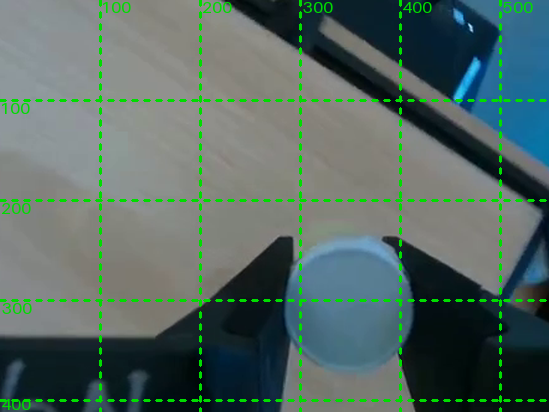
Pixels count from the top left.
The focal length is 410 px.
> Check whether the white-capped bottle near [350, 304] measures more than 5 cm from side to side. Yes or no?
no
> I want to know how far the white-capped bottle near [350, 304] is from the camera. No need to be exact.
As far as I can tell, the white-capped bottle near [350, 304] is 8 cm from the camera.
